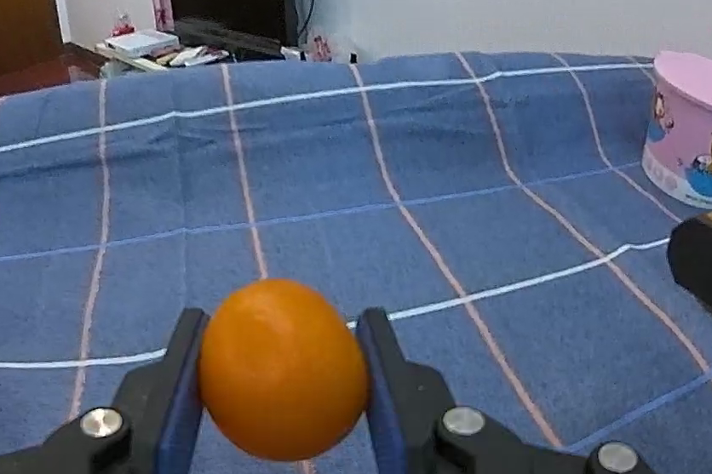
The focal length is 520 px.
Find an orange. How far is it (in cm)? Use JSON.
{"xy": [280, 364], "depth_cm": 9.2}
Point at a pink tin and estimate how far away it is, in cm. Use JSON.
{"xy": [706, 119], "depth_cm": 25.0}
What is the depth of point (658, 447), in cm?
14.0
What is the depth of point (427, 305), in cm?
23.1
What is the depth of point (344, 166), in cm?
33.2
